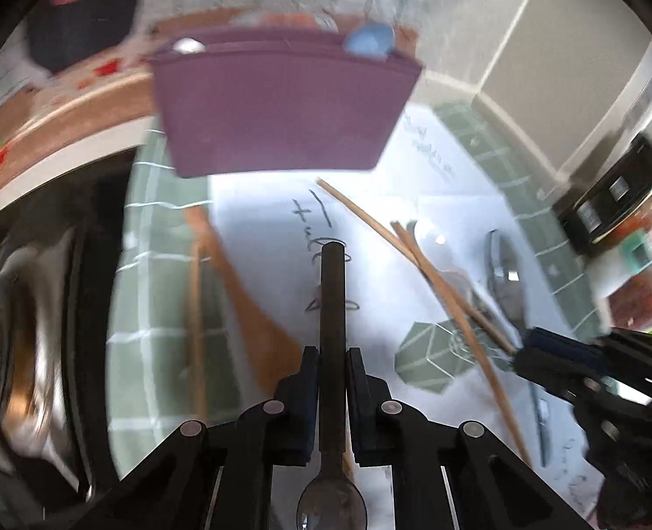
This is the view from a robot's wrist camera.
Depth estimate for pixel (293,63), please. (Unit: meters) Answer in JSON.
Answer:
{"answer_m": 0.14}
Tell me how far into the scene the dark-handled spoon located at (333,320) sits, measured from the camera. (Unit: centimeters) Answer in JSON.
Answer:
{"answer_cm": 13}
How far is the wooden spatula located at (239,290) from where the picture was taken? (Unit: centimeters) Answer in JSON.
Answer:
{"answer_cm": 15}
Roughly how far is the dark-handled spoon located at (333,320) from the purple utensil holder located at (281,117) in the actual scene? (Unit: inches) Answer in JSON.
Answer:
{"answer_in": 6}
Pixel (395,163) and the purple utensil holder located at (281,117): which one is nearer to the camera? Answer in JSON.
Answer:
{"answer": "purple utensil holder located at (281,117)"}
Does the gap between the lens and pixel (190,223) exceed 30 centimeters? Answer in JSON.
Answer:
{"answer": false}
